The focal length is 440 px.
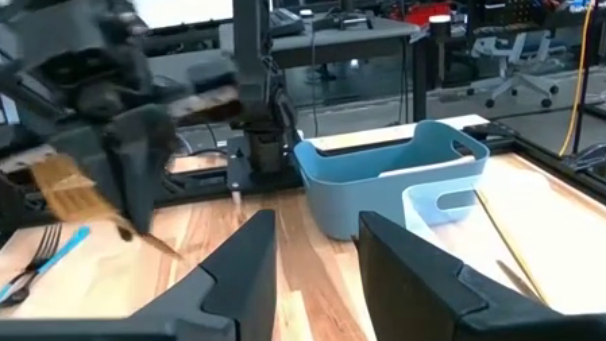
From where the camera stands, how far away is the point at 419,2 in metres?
2.508

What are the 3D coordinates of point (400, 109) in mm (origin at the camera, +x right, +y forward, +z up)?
(747, 3405, 473)

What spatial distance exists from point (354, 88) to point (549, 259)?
3.334 m

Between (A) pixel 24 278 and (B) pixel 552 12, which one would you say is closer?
(A) pixel 24 278

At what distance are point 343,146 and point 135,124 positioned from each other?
19.42 inches

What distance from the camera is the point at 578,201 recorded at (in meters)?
0.533

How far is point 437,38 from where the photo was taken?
224.8 centimetres

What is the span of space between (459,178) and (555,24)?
2162mm

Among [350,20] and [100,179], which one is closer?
[100,179]

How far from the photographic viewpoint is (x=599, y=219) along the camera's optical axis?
0.497m

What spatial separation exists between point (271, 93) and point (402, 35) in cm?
55.6

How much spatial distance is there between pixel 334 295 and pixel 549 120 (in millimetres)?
3164

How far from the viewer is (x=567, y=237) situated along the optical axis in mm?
469

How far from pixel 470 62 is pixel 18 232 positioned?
3582mm

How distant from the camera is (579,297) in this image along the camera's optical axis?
1.287 ft

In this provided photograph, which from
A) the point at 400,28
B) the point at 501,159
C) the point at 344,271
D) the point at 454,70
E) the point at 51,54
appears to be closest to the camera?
the point at 51,54

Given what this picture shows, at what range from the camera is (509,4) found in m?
2.071

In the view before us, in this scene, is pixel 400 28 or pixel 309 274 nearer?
pixel 309 274

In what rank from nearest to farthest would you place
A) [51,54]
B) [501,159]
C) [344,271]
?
[51,54] < [344,271] < [501,159]

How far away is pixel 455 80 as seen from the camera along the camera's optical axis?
11.772 feet

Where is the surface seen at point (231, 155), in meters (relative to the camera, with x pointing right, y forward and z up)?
(-0.115, 0.694, 0.024)

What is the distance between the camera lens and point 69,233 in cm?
55.8

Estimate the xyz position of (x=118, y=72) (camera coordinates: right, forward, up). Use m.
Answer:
(-0.121, 0.277, 0.065)
